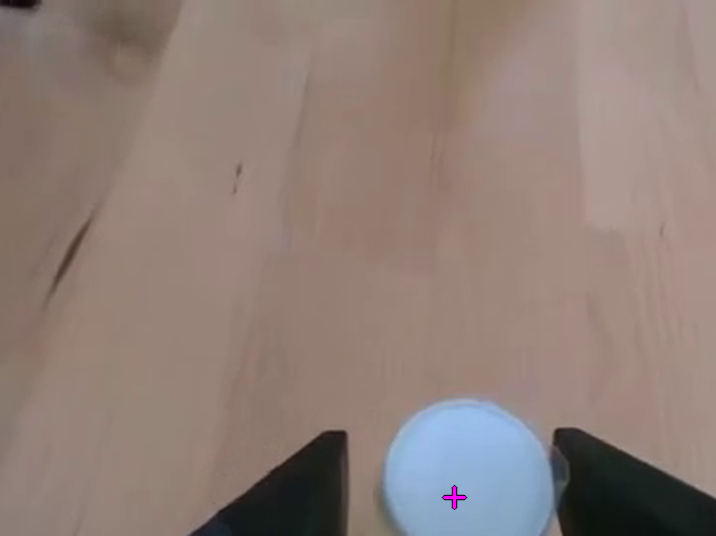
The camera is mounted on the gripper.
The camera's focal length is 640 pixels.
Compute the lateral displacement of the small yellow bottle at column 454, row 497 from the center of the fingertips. Left: 0.4 cm.
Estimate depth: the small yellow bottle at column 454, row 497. 9.0 cm.
